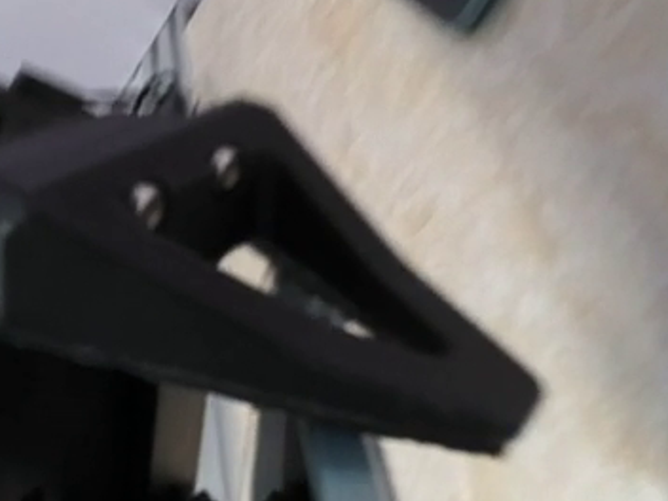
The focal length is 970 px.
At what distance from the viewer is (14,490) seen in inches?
6.38

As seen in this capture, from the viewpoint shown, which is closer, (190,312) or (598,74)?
(190,312)

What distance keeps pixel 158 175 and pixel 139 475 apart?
0.256 feet

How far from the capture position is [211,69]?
0.660 metres

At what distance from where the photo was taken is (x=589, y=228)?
317 millimetres

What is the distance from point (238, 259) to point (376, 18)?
0.147 meters

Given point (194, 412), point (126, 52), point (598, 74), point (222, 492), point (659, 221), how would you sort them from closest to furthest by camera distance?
point (194, 412) < point (659, 221) < point (598, 74) < point (222, 492) < point (126, 52)

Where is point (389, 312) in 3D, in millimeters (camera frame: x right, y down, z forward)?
(9, 10, 151)

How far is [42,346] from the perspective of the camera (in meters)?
0.134

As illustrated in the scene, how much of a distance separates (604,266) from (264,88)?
0.312 meters

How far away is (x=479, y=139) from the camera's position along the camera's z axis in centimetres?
38.1

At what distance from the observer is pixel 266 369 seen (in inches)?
5.14

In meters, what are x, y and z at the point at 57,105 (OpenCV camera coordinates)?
(-0.161, -0.085, 0.547)

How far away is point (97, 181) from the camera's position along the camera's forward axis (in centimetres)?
13.9

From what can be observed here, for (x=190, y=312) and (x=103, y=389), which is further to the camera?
(x=103, y=389)

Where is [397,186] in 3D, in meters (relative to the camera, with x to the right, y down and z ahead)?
(0.027, -0.027, 0.419)

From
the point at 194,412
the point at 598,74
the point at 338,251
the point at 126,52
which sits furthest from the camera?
the point at 126,52

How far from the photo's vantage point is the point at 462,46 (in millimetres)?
412

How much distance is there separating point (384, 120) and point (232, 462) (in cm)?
17.5

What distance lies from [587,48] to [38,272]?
26.5 cm

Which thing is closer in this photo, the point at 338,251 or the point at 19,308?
the point at 19,308

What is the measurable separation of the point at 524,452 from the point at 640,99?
0.121 m

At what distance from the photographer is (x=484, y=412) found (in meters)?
0.131
